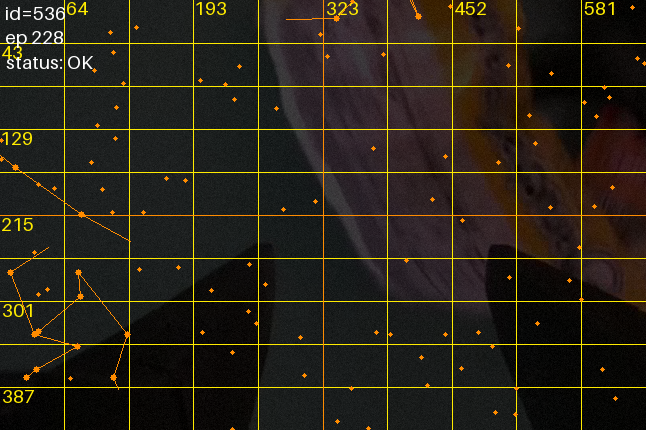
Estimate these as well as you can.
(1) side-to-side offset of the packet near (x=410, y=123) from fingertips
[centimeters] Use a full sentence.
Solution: The TCP must translate sideways to align with the packet near (x=410, y=123), by 0.8 centimetres right.
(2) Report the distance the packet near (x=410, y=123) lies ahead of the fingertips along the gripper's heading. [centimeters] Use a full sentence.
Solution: The fingertips would come level with the packet near (x=410, y=123) after a forward move of 2.9 centimetres.
